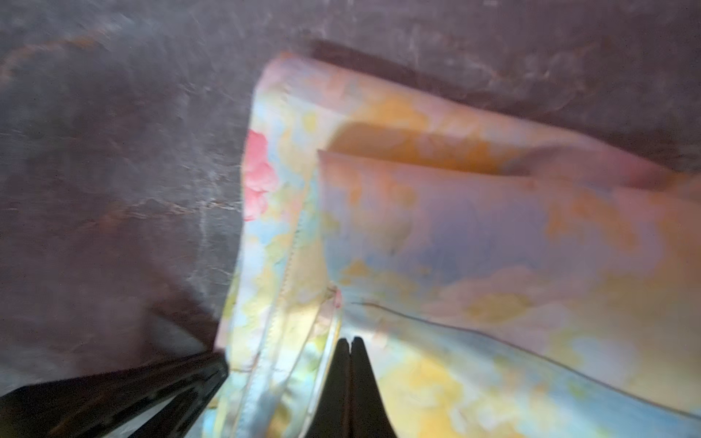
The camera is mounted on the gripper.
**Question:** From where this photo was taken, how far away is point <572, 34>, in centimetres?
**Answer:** About 11.4cm from the camera.

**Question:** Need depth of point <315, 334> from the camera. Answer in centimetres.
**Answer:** That's 12.5cm.

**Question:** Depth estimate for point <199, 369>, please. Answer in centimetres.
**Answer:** Estimated at 12.5cm.

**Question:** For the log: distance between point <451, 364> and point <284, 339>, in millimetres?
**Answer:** Close to 82mm.

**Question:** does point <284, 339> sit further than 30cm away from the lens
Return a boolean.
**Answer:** false

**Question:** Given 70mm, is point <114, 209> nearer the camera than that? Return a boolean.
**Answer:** false

